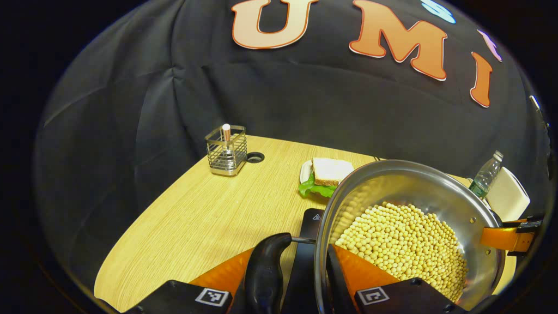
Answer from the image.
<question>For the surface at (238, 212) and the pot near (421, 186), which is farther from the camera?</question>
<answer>The surface at (238, 212)</answer>
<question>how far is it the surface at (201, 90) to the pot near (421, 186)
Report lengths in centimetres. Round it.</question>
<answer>73 cm</answer>
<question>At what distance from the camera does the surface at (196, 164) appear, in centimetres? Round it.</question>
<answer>41 cm</answer>
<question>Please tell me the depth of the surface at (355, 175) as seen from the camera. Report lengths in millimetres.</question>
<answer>160 mm</answer>
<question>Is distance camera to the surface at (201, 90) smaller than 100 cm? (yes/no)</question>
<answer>Yes</answer>
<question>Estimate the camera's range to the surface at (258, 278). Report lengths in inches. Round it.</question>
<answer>3 in</answer>
